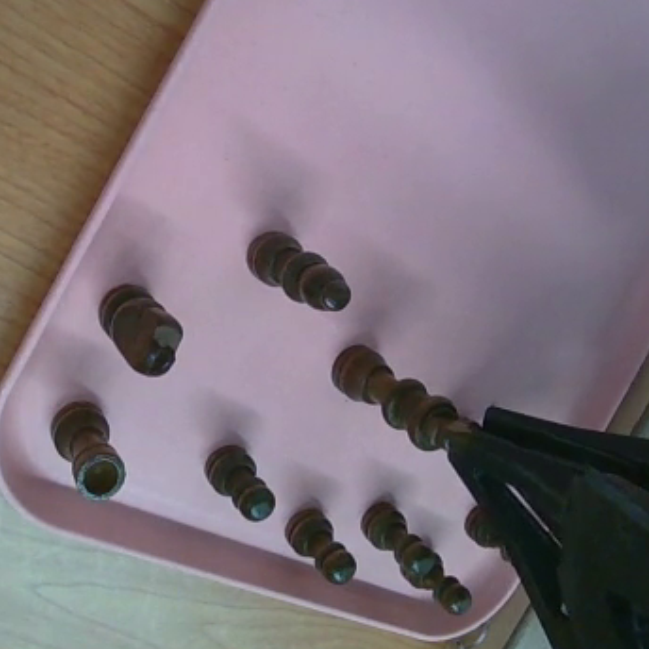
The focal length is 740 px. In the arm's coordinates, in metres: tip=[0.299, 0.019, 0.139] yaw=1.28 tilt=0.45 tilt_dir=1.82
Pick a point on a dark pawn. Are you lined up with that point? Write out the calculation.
Dark pawn: at (140, 327)
Spot straight below the gripper: (61, 303)
Offset right in the image ≈ 0.018 m
Offset up in the image ≈ -0.004 m
Image right, in the arm's axes = (cos(yaw), sin(yaw)) = (cos(1.28), sin(1.28)) = (0.287, 0.958)
Image up, in the arm's axes = (-sin(yaw), cos(yaw)) = (-0.958, 0.287)
Move = offset right × image right + offset up × image up = 0.018 × (0.287, 0.958) + (-0.004) × (-0.958, 0.287) = (0.009, 0.016) m
Target = tip + move = (0.299, 0.019) + (0.009, 0.016) = (0.308, 0.035) m
Distance to move = √(0.009² + 0.016²) = 0.018 m
Lined up (within 0.02 m)? 0.018 < 0.02, so yes
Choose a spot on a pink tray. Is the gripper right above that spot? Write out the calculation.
Pink tray: at (497, 48)
Spot straight below the gripper: (61, 303)
Offset right in the image ≈ 0.149 m
Offset up in the image ≈ 0.070 m
Image right, in the arm's axes = (cos(yaw), sin(yaw)) = (cos(1.28), sin(1.28)) = (0.287, 0.958)
Image up, in the arm's axes = (-sin(yaw), cos(yaw)) = (-0.958, 0.287)
Move = offset right × image right + offset up × image up = 0.149 × (0.287, 0.958) + 0.070 × (-0.958, 0.287) = (-0.024, 0.163) m
Target = tip + move = (0.299, 0.019) + (-0.024, 0.163) = (0.275, 0.182) m
Distance to move = √((-0.024)² + 0.163²) = 0.165 m
Lined up (within 0.02 m)? 0.165 ≥ 0.02, so no
